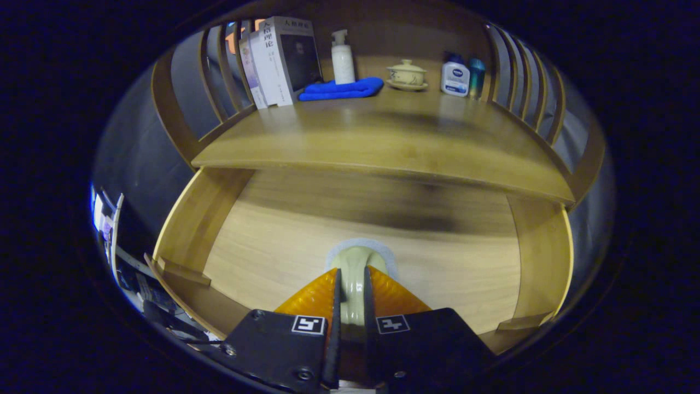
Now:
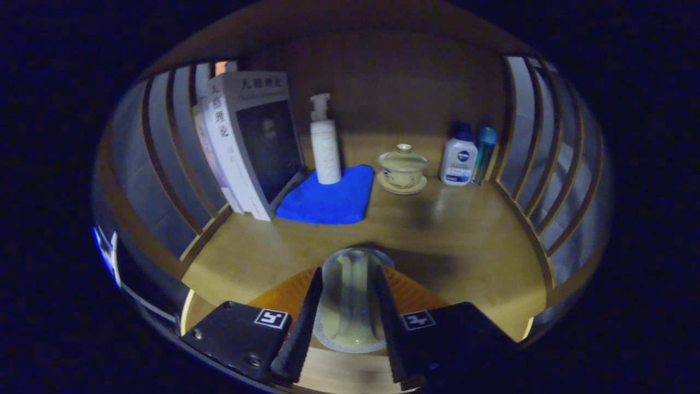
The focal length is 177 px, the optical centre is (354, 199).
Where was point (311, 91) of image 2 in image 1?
[332, 30]
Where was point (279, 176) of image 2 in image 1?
[303, 79]
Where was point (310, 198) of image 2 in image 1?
[330, 88]
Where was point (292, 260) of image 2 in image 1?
[311, 116]
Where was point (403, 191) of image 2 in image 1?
[408, 87]
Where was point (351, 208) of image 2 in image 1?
[364, 90]
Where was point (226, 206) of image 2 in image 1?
[251, 105]
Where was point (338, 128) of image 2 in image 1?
[353, 52]
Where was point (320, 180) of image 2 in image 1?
[338, 82]
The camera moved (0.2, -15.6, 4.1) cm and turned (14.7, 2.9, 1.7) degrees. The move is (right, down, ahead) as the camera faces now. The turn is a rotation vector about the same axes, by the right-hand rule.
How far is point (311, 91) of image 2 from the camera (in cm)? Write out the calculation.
In image 1: (332, 30)
Lens distortion: too large to triangulate
Depth: about 25.2 cm
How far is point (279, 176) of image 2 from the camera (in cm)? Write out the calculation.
In image 1: (303, 79)
Lens distortion: too large to triangulate
Depth: about 27.6 cm
